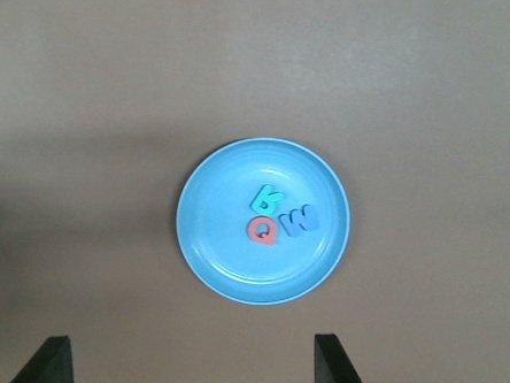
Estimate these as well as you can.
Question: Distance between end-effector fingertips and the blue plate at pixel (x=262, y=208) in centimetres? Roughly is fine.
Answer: 36 centimeters.

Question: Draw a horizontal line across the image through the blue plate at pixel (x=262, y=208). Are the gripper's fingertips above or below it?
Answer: Below.

